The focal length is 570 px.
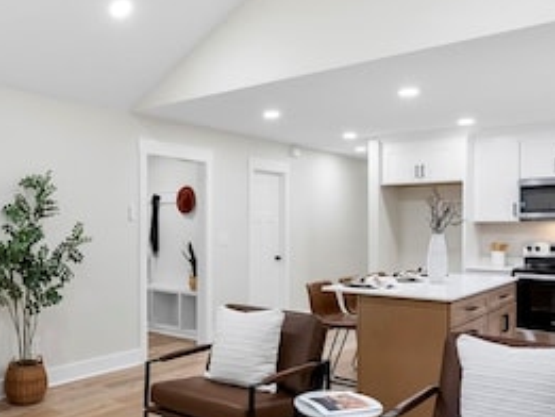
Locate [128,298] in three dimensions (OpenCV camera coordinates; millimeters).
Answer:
(-1419, 853, 5209)

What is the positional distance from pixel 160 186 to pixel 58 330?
277cm

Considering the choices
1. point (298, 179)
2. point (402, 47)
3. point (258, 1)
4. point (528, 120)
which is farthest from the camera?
point (298, 179)

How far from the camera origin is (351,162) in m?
8.61

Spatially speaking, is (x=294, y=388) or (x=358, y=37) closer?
(x=294, y=388)

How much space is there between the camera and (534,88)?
4638 mm

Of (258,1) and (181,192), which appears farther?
(181,192)

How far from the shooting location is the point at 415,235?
7.77 m

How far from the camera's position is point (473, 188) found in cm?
643

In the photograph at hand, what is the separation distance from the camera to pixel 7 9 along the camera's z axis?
3.58 m

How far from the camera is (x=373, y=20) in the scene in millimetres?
3768

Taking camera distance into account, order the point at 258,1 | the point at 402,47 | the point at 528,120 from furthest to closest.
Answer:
the point at 528,120
the point at 258,1
the point at 402,47

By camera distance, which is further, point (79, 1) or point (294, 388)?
point (79, 1)

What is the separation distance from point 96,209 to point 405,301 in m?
2.68

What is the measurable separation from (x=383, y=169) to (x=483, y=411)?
4.81 metres

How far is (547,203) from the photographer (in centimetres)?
602

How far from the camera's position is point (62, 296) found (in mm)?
4369

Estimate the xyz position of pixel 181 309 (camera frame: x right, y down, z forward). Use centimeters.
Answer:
(-118, 121, 671)

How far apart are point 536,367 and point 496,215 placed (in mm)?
4241

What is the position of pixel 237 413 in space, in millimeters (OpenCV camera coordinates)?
(-203, 967, 2650)

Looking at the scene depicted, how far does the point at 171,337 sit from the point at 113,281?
72.9 inches

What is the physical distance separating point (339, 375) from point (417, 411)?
117 centimetres

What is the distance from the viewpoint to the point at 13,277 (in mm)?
4032
